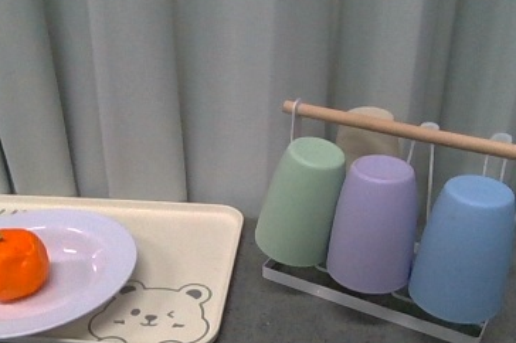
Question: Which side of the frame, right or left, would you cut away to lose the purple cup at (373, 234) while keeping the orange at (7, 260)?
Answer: right

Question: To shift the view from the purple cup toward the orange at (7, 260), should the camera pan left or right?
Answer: left

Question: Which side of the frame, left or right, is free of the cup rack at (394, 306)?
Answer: left

